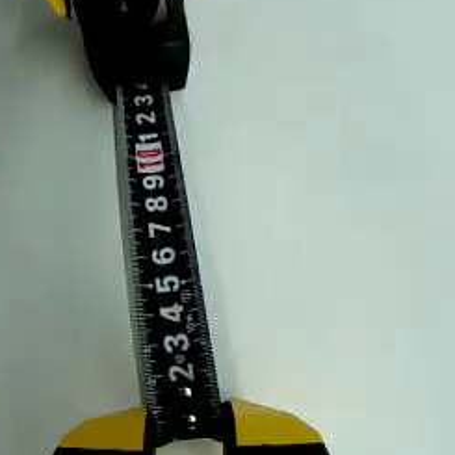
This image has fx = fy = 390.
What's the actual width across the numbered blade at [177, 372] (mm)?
22 mm
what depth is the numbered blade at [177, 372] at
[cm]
12 cm
